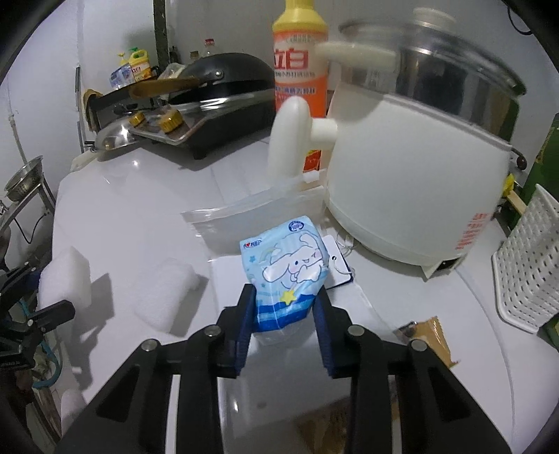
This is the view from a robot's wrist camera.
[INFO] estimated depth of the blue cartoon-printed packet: 11.8 centimeters.
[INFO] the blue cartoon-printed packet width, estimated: 4.7 centimeters.
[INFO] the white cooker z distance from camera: 10.3 centimeters.
